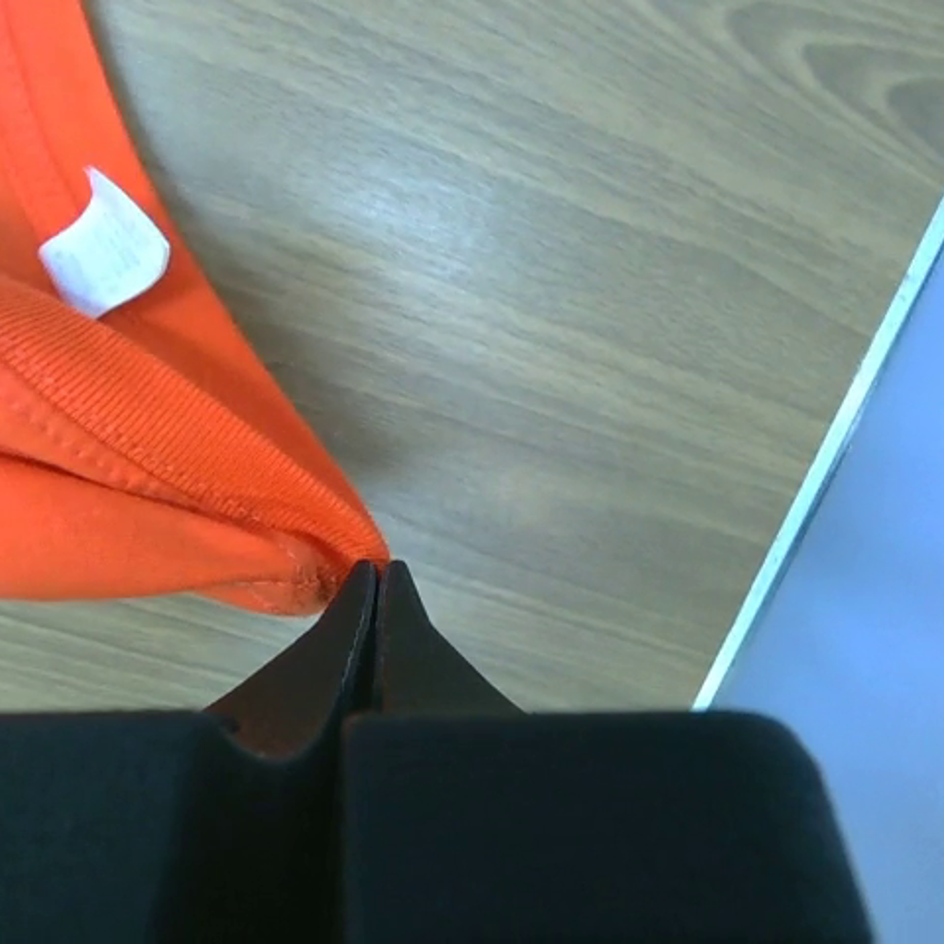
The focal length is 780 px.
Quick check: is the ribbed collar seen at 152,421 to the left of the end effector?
Yes.

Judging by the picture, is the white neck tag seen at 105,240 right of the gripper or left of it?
Left.

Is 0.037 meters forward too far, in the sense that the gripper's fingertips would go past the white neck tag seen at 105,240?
No.

